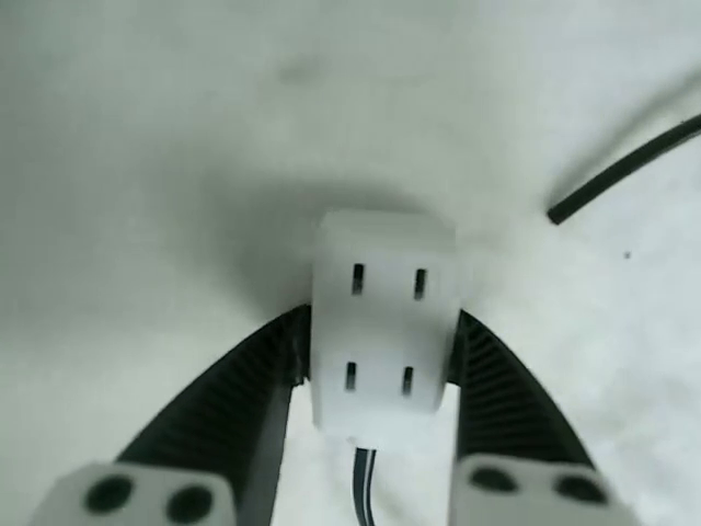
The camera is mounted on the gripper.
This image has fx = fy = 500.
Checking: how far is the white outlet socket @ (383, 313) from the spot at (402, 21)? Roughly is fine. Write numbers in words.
Two inches.
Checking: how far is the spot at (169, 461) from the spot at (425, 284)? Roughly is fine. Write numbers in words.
Two inches.
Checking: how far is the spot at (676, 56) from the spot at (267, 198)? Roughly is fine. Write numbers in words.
Four inches.
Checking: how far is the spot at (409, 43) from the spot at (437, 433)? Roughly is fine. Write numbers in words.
Four inches.
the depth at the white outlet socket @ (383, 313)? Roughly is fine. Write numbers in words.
Four inches.
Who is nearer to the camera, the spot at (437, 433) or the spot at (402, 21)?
The spot at (402, 21).
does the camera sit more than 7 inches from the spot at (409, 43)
No.
